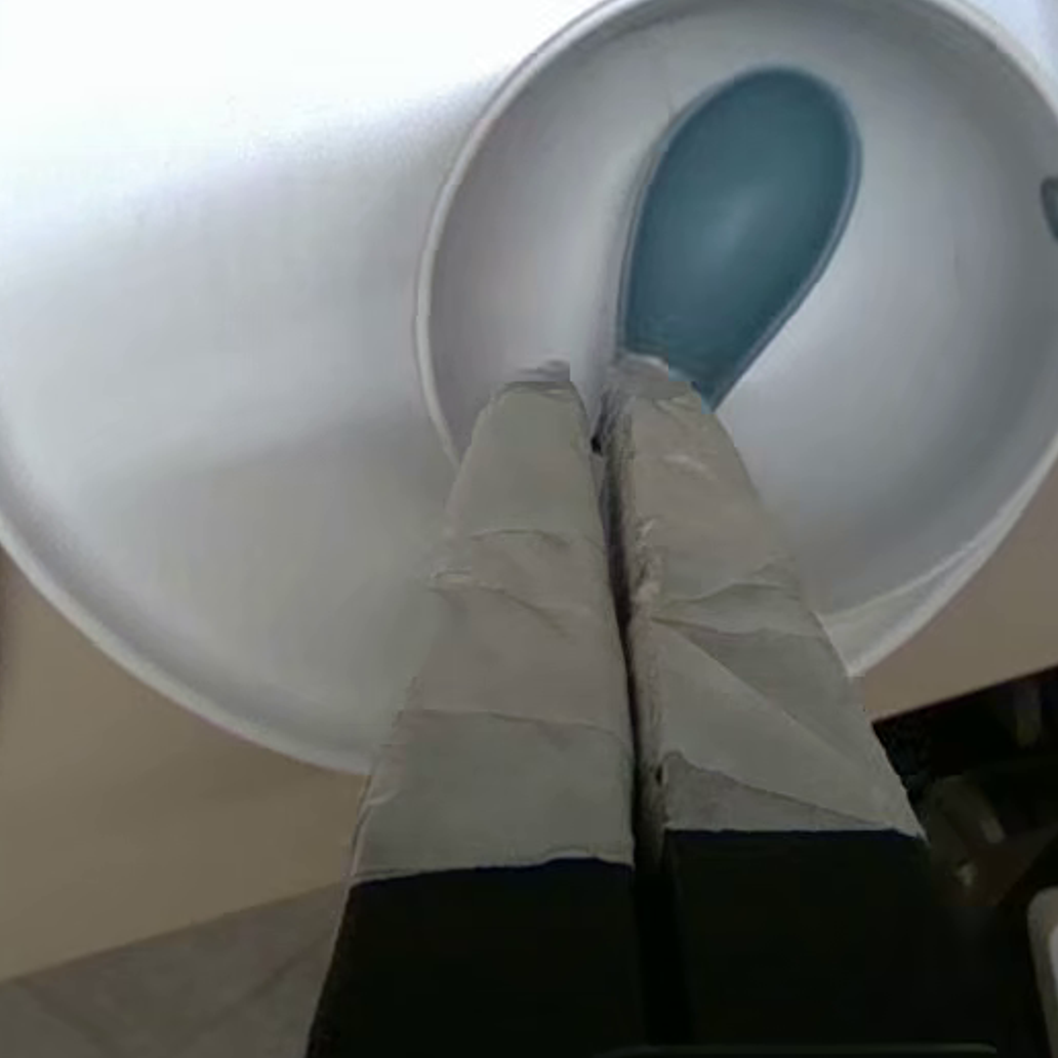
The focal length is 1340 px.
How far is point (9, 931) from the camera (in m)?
0.33
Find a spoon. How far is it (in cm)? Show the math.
Location: (737, 220)
Edge pixels: (652, 171), (817, 273)
Size in pixels = √((817 - 652)² + (273 - 171)²) = 194 px
Real size ≈ 3.7 cm
Depth = focal length · real size / size in pixels = 1340 · 3.7 / 194 = 25.6 cm
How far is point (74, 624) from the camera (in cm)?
28.3
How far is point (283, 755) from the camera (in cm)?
31.8
